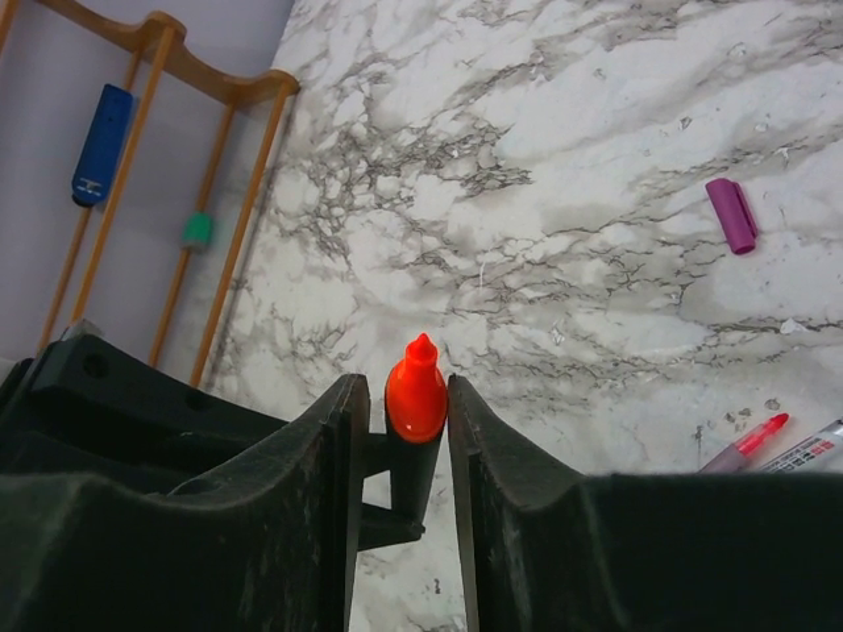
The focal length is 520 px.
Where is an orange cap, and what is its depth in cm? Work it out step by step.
Position in the image: (416, 391)
Edges: (386, 388), (445, 388)
Span in the image = 445 - 386 = 59 px
Physical span ≈ 1.5 cm
Depth = focal length · physical span / span in the image = 520 · 1.5 / 59 = 13.2 cm
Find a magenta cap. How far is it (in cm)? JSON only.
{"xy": [727, 198], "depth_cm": 26.4}
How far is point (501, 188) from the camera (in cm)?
38.7
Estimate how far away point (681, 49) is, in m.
0.312
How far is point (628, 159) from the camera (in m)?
0.319
